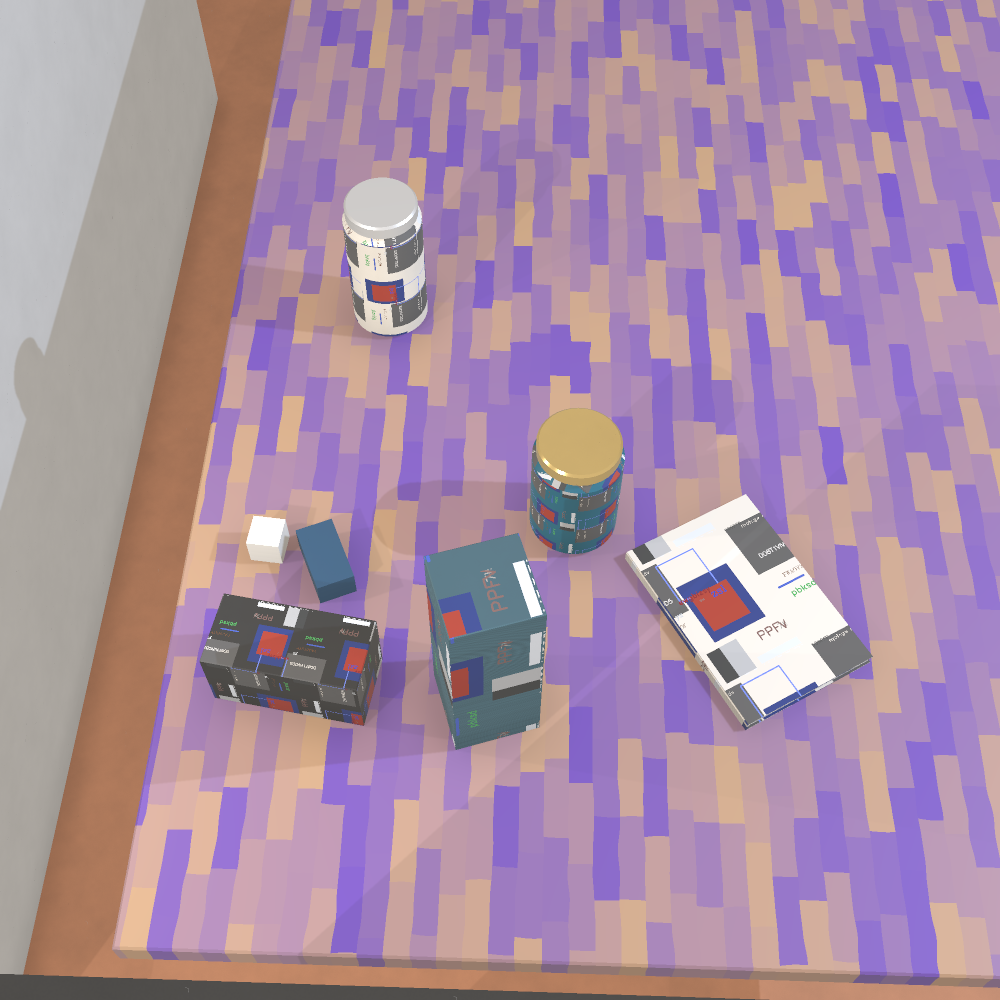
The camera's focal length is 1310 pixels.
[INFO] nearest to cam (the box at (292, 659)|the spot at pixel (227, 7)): box at (292, 659)
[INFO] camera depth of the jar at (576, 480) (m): 1.083
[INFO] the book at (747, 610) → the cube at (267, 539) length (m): 0.424
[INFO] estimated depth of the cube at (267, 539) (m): 1.156
